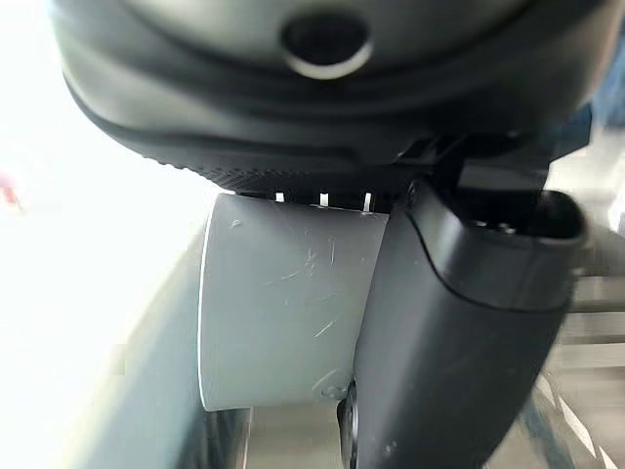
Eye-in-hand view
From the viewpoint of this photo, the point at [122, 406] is 102mm away.
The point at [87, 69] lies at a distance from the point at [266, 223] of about 47mm.
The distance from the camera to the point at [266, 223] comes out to 82mm.
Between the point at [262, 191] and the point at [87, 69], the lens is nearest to the point at [87, 69].
